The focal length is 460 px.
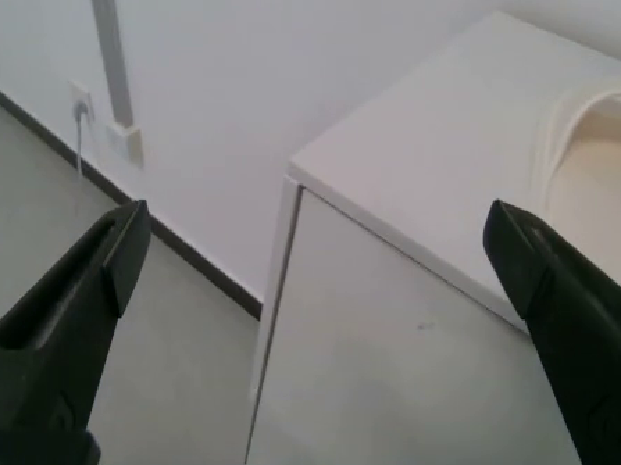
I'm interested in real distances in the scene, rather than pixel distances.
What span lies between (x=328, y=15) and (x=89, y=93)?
0.678m

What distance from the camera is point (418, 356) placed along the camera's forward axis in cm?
29.5

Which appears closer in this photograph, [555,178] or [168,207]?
[555,178]

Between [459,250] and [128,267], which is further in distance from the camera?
[459,250]

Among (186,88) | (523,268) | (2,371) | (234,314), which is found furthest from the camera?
(234,314)

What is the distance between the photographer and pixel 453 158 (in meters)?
0.299

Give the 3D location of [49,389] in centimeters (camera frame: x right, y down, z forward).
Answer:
(-4.4, 2.7, 7.4)

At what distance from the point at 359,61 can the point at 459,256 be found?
0.386 m

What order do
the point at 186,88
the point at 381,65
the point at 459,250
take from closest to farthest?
the point at 459,250 → the point at 381,65 → the point at 186,88

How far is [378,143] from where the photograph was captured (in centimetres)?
29.2

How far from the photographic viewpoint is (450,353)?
275 millimetres

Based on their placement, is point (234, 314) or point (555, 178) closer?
point (555, 178)

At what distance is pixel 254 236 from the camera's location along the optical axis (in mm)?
904

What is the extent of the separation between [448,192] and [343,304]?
0.331 feet

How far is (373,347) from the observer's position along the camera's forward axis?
320mm

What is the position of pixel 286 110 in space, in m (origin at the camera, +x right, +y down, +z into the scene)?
(-0.035, -0.181, 0.671)

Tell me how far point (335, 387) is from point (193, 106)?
1.916ft

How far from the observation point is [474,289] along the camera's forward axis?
23.8 cm

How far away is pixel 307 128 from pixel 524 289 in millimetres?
580

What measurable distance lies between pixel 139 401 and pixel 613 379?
1028 mm

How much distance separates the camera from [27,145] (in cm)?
127.4

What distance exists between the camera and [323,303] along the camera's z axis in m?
0.324

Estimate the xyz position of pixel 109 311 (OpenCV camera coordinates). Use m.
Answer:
(-0.047, 0.018, 0.103)
